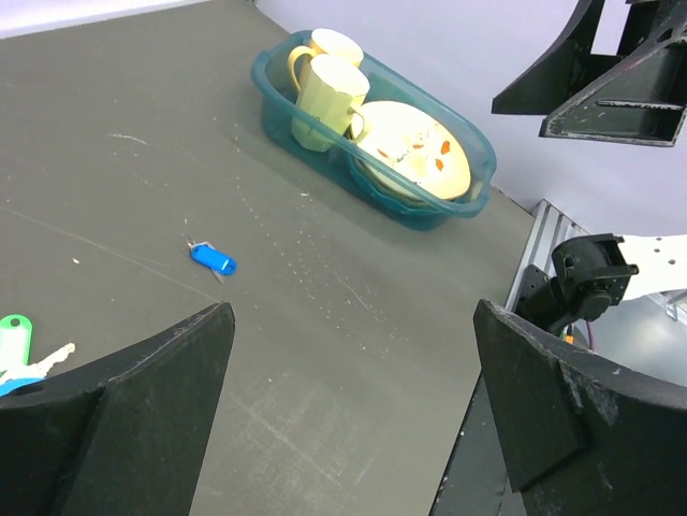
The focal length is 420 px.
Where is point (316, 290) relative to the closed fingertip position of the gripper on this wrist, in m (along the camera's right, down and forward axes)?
(-0.038, 0.017, 0.326)

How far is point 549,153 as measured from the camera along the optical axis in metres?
0.754

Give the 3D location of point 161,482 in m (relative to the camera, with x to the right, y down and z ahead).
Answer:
(-0.043, 0.051, 0.095)

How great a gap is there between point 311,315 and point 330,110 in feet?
0.886

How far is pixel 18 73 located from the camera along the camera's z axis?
48.4 centimetres

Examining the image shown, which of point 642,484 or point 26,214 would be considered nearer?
point 642,484

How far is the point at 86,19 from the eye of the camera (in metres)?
0.585

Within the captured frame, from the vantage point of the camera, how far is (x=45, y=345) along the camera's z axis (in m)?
0.337

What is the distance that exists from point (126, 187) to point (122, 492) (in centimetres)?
43.9

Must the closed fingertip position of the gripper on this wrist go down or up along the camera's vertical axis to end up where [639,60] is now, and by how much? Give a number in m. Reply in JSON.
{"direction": "up", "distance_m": 0.137}

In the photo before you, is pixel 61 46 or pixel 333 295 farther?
pixel 61 46

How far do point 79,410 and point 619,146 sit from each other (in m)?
0.829

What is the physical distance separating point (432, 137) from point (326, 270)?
32.3cm

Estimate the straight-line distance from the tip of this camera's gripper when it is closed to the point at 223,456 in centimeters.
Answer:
26.3

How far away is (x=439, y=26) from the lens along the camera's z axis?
720 mm

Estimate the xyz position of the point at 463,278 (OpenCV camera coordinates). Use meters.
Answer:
(0.160, 0.028, 0.588)

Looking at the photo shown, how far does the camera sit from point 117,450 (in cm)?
7.8

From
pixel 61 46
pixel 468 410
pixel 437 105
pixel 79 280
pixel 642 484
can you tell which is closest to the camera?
pixel 642 484

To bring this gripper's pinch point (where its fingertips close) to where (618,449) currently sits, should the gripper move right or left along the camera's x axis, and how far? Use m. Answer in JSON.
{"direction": "right", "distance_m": 0.043}

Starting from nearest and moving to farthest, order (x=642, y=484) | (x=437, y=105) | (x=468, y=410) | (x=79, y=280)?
(x=642, y=484)
(x=79, y=280)
(x=468, y=410)
(x=437, y=105)

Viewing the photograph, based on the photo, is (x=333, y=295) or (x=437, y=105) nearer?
(x=333, y=295)

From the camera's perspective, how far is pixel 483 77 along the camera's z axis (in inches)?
28.82

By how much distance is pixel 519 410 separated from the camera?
0.109 metres

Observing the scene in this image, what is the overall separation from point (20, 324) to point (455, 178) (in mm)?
555

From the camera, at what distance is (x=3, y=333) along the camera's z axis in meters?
0.315

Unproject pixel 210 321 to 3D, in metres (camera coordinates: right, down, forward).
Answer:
(-0.042, 0.019, 0.127)

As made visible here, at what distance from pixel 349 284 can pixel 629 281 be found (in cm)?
32.0
